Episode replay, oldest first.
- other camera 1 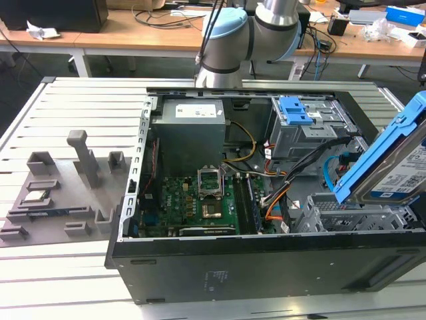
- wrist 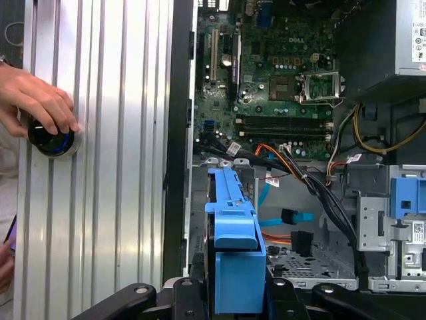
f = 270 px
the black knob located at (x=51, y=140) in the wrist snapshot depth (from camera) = 41.0 centimetres
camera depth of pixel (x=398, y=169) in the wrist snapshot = 29.5 centimetres
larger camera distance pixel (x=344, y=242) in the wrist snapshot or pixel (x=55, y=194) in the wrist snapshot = pixel (x=55, y=194) in the wrist snapshot
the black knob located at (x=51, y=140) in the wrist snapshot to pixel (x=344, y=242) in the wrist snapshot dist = 46.9 centimetres
